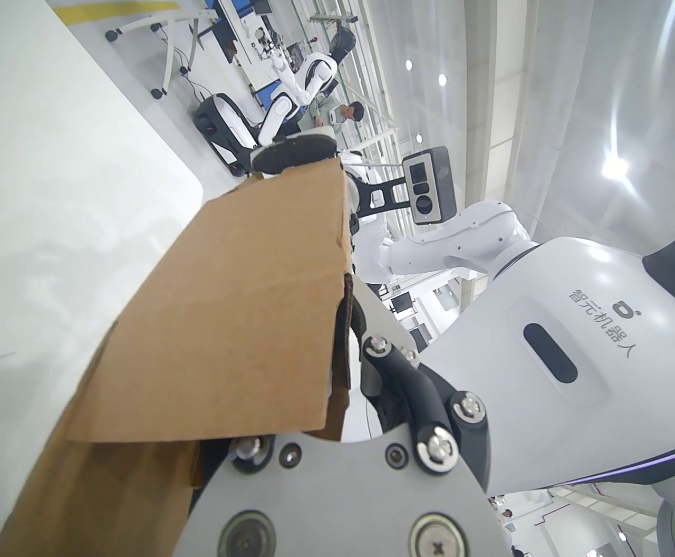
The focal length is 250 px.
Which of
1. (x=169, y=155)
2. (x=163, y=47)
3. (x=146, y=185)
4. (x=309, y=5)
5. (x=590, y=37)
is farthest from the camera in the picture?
(x=309, y=5)

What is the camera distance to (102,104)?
33.6cm

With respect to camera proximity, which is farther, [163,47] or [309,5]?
[309,5]

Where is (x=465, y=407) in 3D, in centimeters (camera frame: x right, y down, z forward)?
(3.6, 3.8, 7.4)

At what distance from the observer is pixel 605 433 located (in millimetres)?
212

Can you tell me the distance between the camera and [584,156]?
3.339 metres

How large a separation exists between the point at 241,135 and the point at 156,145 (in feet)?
7.069

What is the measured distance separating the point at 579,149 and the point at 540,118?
84.9 centimetres

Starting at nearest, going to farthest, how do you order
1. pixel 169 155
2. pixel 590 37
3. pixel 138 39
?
pixel 169 155, pixel 138 39, pixel 590 37

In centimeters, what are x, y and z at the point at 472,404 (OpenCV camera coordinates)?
(3.9, 3.8, 7.4)

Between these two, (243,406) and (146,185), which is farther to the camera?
(146,185)

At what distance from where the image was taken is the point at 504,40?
3308 millimetres

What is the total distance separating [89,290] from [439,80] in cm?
610.8

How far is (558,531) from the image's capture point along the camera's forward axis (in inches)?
155.82

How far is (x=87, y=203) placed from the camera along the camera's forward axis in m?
0.264

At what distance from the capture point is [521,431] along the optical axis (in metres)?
0.263

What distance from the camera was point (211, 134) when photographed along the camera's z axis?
85.35 inches

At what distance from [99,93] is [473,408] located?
22.58 inches

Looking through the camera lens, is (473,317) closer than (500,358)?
No

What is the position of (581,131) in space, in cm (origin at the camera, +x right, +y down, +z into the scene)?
(329.0, -204.9, 320.4)

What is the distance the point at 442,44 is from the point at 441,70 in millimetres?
445

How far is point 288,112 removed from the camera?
224.6 cm

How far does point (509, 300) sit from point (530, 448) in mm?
169
